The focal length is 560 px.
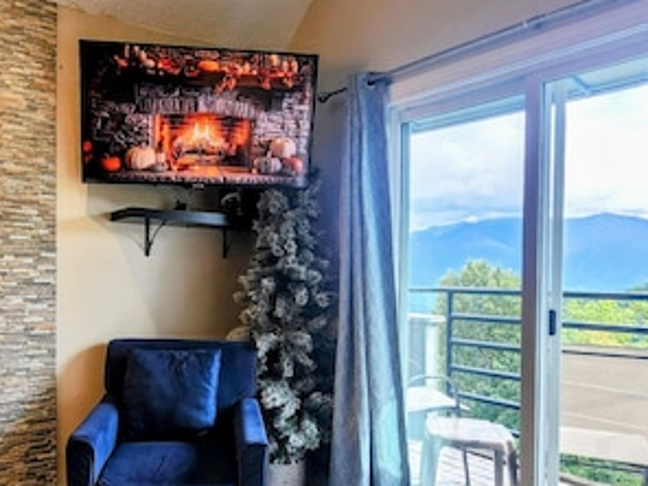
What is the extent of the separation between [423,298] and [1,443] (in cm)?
212

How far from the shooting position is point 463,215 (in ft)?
8.84

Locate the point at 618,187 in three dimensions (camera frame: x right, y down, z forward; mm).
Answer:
(1031, -194, 2257)

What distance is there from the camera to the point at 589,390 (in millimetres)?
2280

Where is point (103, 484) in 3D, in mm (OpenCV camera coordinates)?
(-820, 898, 1941)

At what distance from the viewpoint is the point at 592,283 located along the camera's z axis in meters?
2.28

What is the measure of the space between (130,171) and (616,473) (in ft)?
7.64

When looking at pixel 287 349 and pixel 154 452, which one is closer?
pixel 154 452

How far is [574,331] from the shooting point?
2.32 m

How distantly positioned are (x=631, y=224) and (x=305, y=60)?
1.54 metres

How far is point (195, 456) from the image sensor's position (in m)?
2.33

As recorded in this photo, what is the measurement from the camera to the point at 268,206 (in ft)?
9.52

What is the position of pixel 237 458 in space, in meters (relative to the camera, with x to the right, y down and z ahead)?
(-0.35, 0.85, 2.14)

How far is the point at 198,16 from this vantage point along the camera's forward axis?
3015 mm

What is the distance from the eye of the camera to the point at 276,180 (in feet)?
9.18

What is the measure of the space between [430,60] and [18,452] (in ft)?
8.56

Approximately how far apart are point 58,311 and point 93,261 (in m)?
0.31

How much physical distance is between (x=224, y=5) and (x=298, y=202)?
1.13 metres

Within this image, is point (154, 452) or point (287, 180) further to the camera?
point (287, 180)

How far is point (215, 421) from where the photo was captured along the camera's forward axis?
8.56ft
